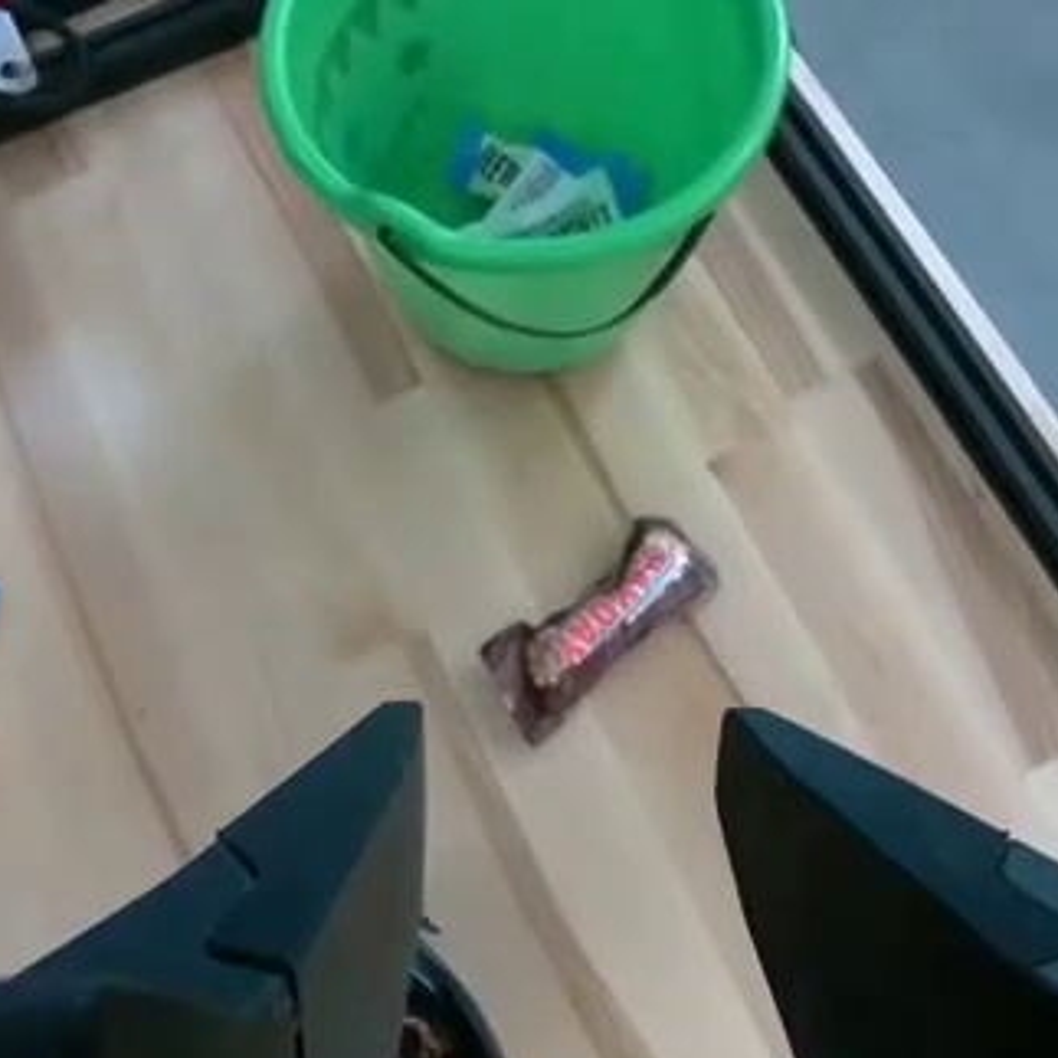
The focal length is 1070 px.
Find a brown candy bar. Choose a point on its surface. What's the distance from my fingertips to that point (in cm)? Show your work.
Where the fingertips would meet: at (606, 762), depth ≈ 10.9 cm
Brown candy bar: at (548, 660), depth ≈ 39.3 cm
Ahead = object depth − fingertip depth = 39.3 − 10.9 = 28.4 cm
Right of the fingertips ≈ 0.6 cm
Down from the fingertips ≈ 1.0 cm
Straight-line distance = √(ahead² + right² + down²) = √(28.4² + 0.6² + 1.0²) = 28.4 cm
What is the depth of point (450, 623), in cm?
41.9
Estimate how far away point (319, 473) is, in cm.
44.0
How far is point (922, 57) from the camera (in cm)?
149.3
